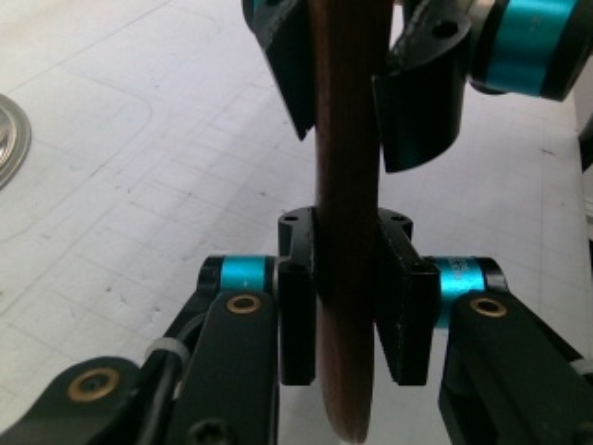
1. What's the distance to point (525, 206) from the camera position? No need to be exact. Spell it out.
Twenty-four centimetres
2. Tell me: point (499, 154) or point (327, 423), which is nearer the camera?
Point (327, 423)
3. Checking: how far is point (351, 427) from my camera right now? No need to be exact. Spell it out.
Eleven centimetres
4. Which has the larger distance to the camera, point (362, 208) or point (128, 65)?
Point (128, 65)
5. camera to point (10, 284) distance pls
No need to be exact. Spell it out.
Eighteen centimetres
